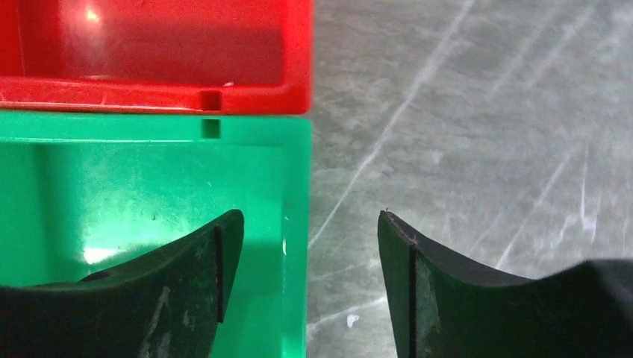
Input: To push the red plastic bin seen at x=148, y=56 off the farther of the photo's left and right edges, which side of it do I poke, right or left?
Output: Left.
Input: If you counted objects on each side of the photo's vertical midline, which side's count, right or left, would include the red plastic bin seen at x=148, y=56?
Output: Left.
